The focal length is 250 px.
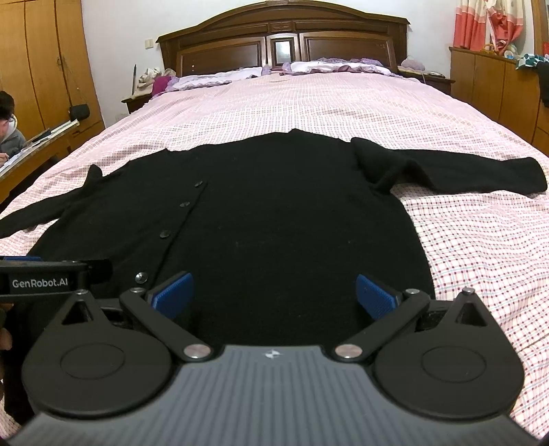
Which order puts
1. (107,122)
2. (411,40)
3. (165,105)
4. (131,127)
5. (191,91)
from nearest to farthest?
(131,127) → (165,105) → (191,91) → (411,40) → (107,122)

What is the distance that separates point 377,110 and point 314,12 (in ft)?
5.940

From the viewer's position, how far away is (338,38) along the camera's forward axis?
1704 mm

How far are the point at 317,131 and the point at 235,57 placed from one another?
186.3cm

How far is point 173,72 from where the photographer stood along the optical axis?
6.417 ft

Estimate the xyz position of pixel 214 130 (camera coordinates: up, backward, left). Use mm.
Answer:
(189, -527, 132)

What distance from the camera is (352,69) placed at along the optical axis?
138.9 cm

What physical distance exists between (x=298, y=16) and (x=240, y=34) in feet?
1.691

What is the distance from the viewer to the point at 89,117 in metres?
2.056

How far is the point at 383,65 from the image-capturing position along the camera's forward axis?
1.724 metres

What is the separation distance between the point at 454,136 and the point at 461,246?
355 millimetres

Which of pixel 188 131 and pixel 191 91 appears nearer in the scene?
pixel 188 131

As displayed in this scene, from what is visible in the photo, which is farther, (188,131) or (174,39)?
(174,39)

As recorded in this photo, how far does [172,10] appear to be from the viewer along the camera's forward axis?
1686 mm

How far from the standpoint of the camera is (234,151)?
391 millimetres

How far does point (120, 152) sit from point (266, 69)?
1.465m

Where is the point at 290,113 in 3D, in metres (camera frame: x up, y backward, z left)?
(0.233, -0.547, -0.032)

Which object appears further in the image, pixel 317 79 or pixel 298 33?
pixel 298 33

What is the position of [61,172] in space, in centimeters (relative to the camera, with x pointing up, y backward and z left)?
(11.7, -49.1, 54.9)

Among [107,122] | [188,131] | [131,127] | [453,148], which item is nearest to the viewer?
[453,148]

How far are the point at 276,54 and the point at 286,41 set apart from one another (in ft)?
0.477

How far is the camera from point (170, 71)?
1942 mm

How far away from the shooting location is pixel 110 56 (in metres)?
1.945
